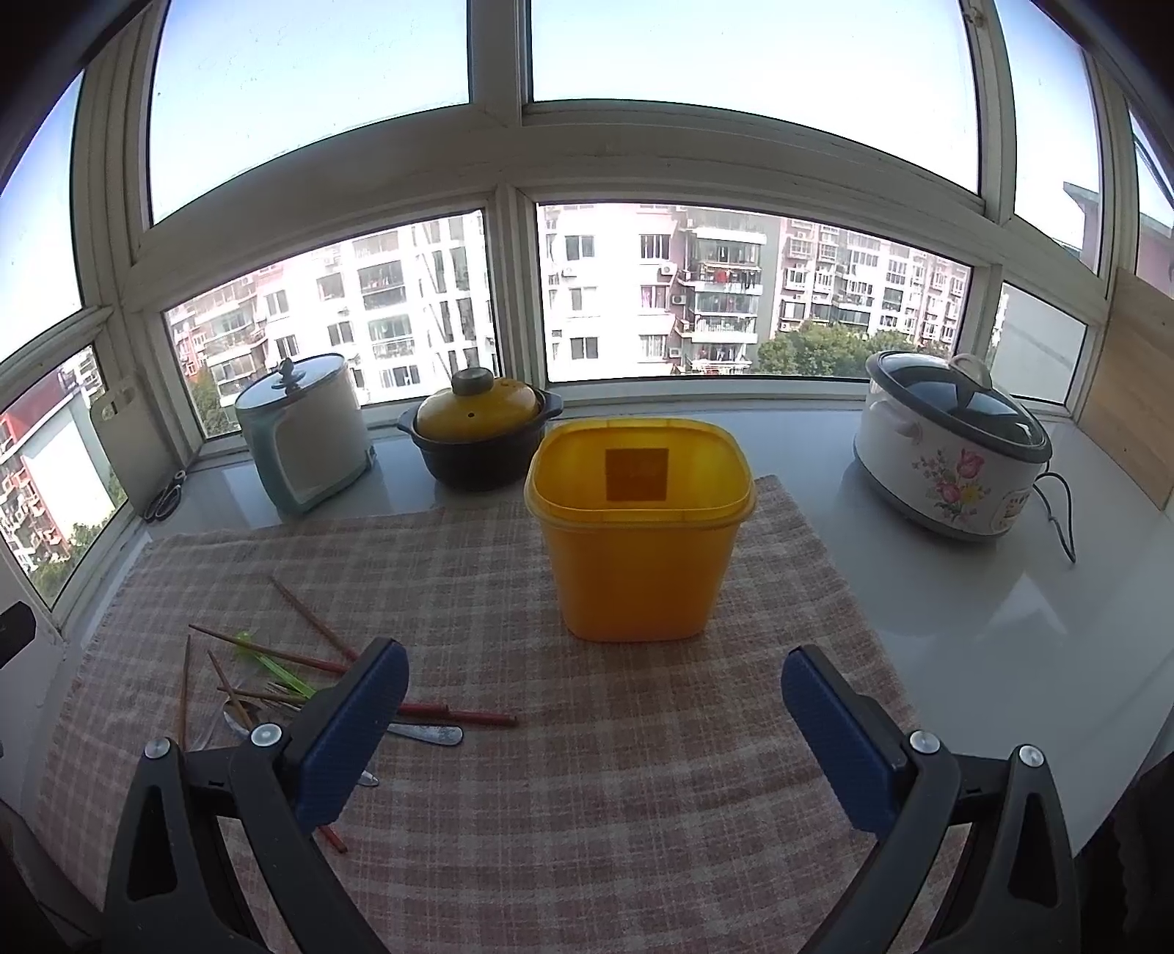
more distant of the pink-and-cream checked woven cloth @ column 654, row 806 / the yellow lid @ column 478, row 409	The yellow lid
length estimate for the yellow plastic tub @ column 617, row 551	169 millimeters
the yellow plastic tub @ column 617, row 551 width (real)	117 millimeters
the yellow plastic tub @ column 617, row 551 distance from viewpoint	267 millimeters
